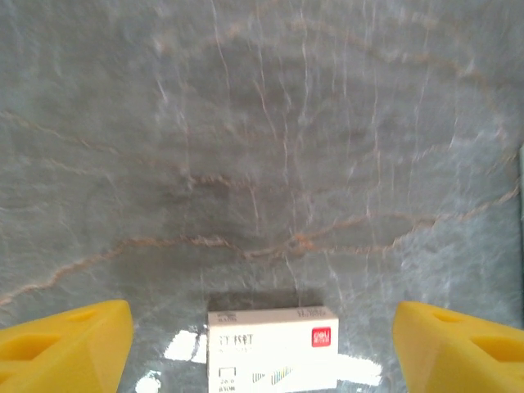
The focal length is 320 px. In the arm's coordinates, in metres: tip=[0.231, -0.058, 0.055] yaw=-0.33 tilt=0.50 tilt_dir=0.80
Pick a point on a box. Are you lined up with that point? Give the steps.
Box: pixel (281, 350)
Going straight down, the gripper lands at: (237, 275)
Offset right in the picture ≈ 0.015 m
Offset up in the picture ≈ -0.029 m
Picture right, in the arm's axes = (cos(yaw), sin(yaw)) = (cos(-0.33), sin(-0.33)) = (0.946, -0.324)
Picture up, in the arm's axes = (-sin(yaw), cos(yaw)) = (0.324, 0.946)
Move = offset right × picture right + offset up × picture up = 0.015 × (0.946, -0.324) + (-0.029) × (0.324, 0.946) = (0.005, -0.032) m
New position = tip + move = (0.231, -0.058) + (0.005, -0.032) = (0.236, -0.090) m
Length of the move = √(0.005² + (-0.032)²) = 0.032 m
Lined up (within 0.02 m)? 0.032 ≥ 0.02, so no
